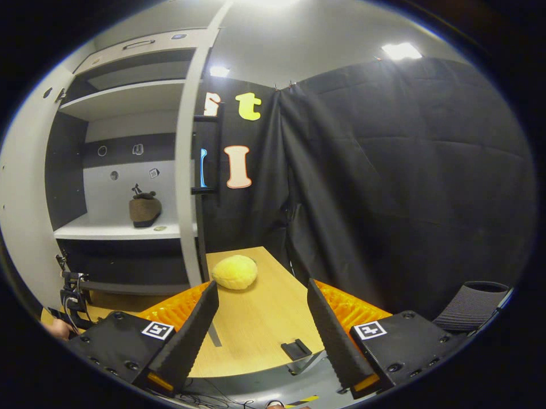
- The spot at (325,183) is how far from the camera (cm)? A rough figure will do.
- It's roughly 97 cm from the lens.
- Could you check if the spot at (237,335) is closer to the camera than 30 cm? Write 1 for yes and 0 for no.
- 0
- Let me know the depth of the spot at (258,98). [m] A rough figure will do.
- About 1.18 m from the camera.
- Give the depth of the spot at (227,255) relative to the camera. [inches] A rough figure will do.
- Roughly 36 in from the viewpoint.
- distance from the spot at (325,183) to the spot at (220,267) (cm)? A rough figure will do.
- I get 72 cm.
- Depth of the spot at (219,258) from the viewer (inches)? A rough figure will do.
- Roughly 35 in.
